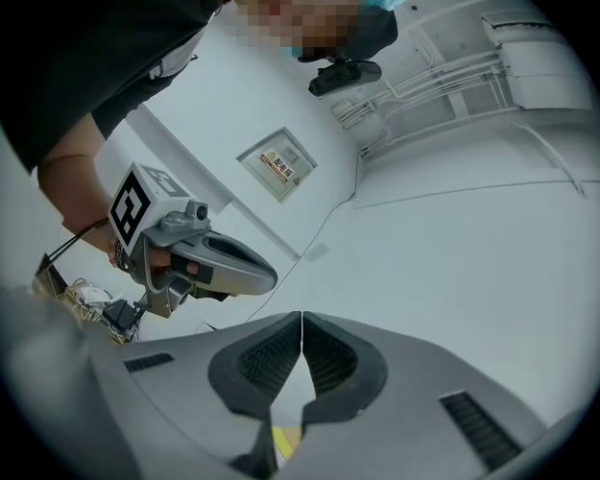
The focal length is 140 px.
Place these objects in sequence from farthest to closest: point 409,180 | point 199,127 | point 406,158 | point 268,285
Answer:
point 406,158 → point 409,180 → point 199,127 → point 268,285

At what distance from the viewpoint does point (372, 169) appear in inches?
61.76

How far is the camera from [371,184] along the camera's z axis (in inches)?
54.07

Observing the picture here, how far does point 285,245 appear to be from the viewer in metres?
1.134

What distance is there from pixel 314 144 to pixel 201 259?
1.508m

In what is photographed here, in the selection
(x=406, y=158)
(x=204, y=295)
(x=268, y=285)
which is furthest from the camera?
(x=406, y=158)

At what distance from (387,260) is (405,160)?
3.996ft

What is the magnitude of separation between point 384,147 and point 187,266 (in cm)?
205.2

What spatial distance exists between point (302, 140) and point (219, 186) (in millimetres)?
855

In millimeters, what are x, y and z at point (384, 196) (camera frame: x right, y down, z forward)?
(719, -373, 1104)

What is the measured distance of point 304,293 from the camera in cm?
101.9

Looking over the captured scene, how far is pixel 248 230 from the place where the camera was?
100.7 centimetres

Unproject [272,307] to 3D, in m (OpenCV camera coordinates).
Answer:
(-0.216, 0.524, 1.056)

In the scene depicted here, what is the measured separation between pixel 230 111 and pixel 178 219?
1298 millimetres

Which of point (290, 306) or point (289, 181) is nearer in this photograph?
point (290, 306)

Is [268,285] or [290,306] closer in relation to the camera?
[268,285]

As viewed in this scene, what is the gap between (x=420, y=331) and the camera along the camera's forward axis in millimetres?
404

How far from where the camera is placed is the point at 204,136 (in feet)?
2.552

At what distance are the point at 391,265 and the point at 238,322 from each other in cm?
107.8

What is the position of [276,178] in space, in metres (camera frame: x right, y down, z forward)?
(-0.185, -0.495, 1.099)

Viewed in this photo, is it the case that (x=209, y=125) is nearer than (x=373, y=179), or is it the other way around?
(x=209, y=125)

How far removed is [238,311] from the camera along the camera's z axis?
0.947 m

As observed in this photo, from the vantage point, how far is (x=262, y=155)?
3.399ft
